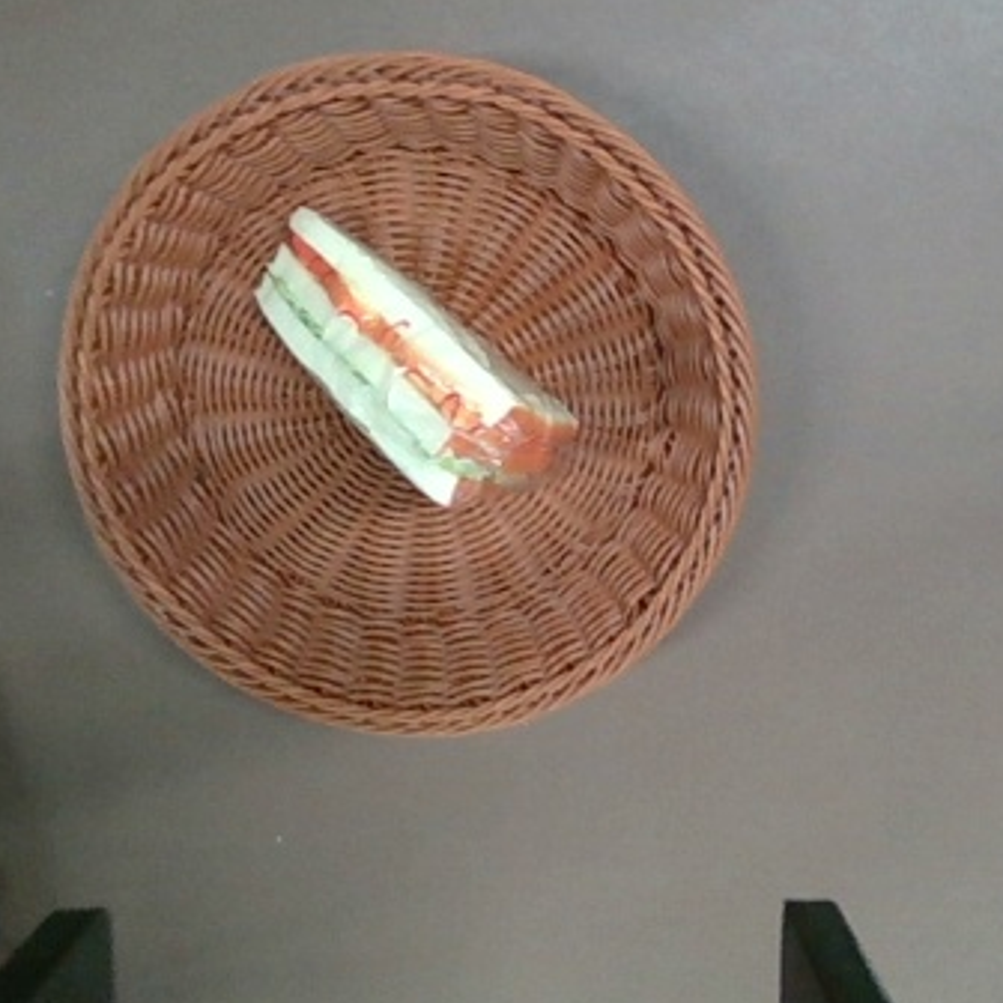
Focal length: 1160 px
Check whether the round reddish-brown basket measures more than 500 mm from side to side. No.
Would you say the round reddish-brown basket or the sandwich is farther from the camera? The round reddish-brown basket.
